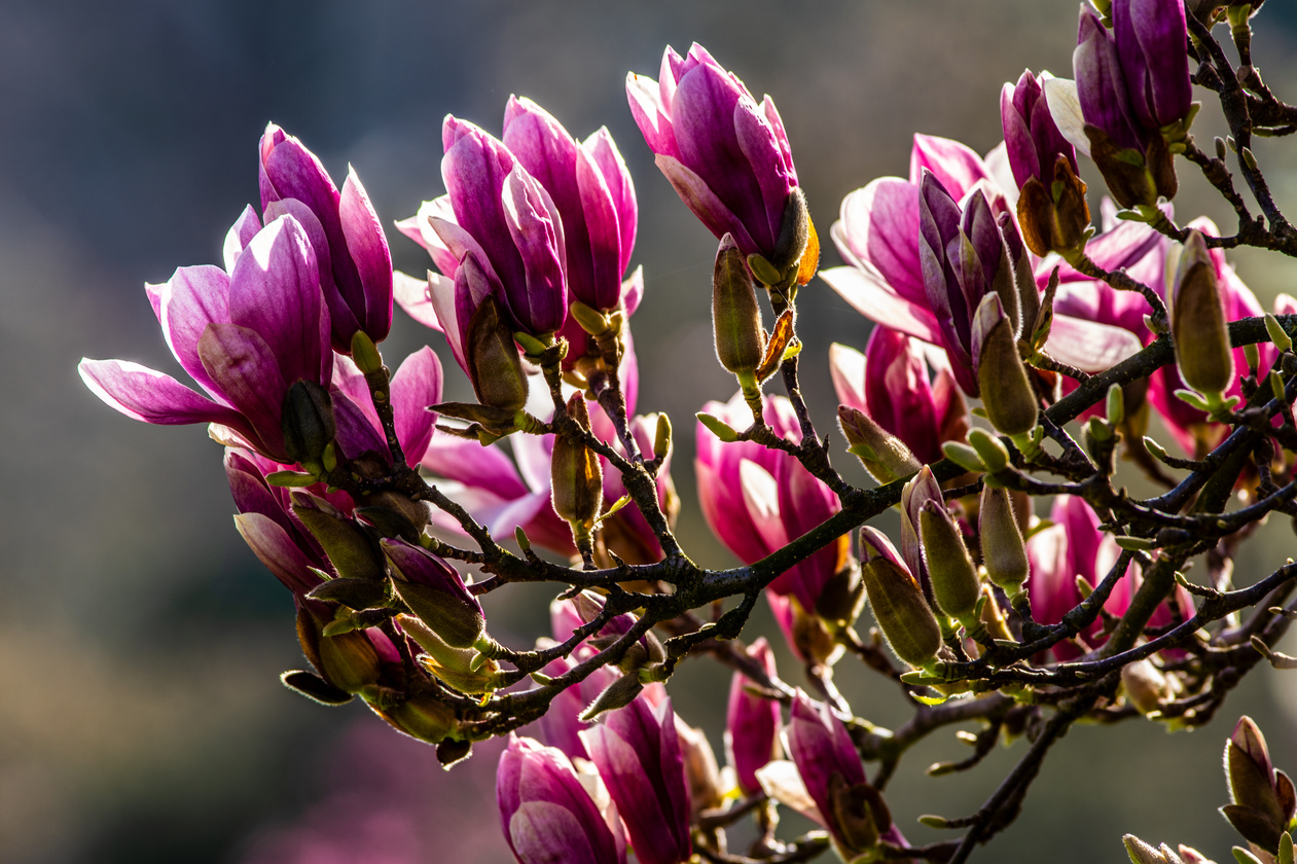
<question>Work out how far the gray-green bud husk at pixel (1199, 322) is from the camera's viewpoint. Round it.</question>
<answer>I'd estimate 32cm.</answer>
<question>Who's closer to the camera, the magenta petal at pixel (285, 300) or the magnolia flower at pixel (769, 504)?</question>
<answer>the magenta petal</answer>
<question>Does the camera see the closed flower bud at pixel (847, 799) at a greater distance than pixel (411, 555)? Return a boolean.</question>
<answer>True</answer>
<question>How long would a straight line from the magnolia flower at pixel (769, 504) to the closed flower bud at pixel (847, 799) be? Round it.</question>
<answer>That's roughly 8cm.</answer>
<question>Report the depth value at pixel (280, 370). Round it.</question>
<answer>34cm.</answer>
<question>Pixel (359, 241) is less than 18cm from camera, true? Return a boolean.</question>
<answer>False</answer>
